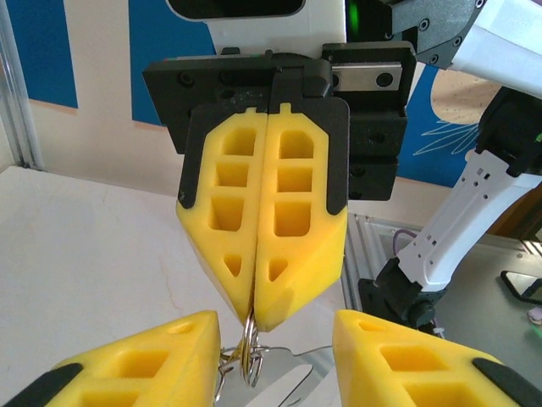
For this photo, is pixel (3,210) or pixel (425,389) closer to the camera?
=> The closer one is pixel (425,389).
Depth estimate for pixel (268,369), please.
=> Around 46.9 cm.
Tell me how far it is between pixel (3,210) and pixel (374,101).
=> roughly 70.2 cm
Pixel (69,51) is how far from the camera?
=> About 61.6 cm from the camera.
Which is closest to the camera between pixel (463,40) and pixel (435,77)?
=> Pixel (463,40), I think.
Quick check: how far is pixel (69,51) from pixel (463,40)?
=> About 66.5 cm, straight-line.
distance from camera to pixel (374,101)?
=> It's about 13.0 cm away.
